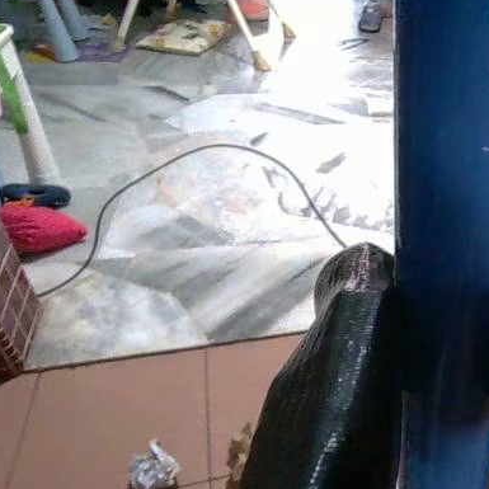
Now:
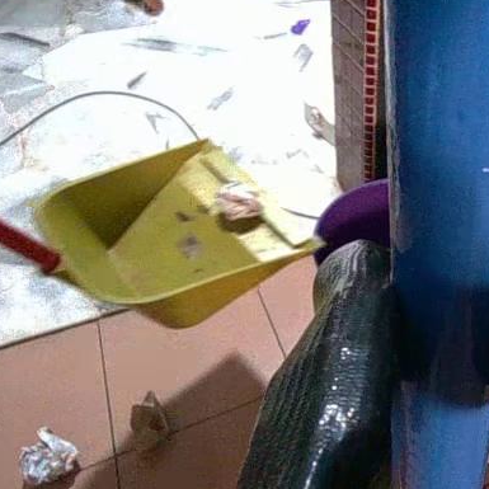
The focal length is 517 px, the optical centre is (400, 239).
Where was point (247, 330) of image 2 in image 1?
hidden
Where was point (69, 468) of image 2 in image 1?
[171, 482]
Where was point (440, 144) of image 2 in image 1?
moved
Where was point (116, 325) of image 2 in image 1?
[221, 355]
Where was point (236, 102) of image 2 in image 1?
[346, 168]
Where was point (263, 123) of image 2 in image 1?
[367, 191]
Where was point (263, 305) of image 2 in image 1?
hidden
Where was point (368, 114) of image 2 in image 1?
hidden
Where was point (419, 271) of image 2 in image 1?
on the gripper
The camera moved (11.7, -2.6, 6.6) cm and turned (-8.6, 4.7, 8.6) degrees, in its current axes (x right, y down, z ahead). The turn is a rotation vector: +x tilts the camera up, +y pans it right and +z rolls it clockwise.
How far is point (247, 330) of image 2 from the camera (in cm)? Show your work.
Match in image 1: hidden, so can't triangulate
Depth by eye ~ 97.2 cm
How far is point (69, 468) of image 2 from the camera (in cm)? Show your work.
Match in image 1: (171, 482)
Lens distortion: small
With the camera's turn undone = (171, 482) rotated by (8.6, -4.7, -8.6) degrees = (167, 433)
Parallax in x = 167 - 69 = 98 px
Pixels from centre = 167 - 400 = -233 px
Depth = (focal length * move right - pixels from centre * move ahead) / parallax = (517 * 11.7 - (-233) * 6.6) / 98 = (6048.9 - (-1537.8)) / 98 = 7586.7 / 98 = 77.4 cm
